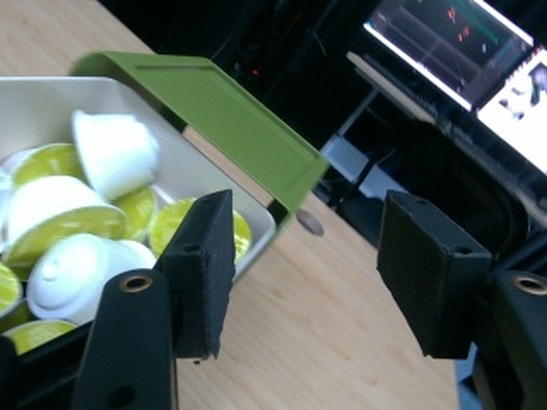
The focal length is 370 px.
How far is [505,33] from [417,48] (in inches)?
13.49

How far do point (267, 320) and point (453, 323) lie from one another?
0.861 ft

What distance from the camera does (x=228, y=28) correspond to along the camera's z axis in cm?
151.1

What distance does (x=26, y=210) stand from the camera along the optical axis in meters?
0.152

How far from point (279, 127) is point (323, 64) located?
176.2 cm

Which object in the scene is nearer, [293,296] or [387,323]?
[293,296]

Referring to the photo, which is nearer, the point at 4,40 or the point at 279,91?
the point at 4,40

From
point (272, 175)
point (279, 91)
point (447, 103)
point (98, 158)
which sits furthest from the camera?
point (279, 91)

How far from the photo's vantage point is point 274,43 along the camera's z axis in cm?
201.1

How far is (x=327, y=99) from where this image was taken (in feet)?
6.395

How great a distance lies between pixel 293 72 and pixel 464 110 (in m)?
0.868

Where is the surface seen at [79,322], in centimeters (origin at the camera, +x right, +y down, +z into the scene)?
(-7.4, 4.5, 14.1)

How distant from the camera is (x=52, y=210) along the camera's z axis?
15.2cm

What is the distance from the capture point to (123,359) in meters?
0.050

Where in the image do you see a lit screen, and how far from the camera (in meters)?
[510,87], 1.593 meters

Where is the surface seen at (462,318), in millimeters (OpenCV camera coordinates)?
(38, 23, 74)

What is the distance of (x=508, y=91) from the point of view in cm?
160.0

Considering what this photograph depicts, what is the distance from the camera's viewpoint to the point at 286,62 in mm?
2002
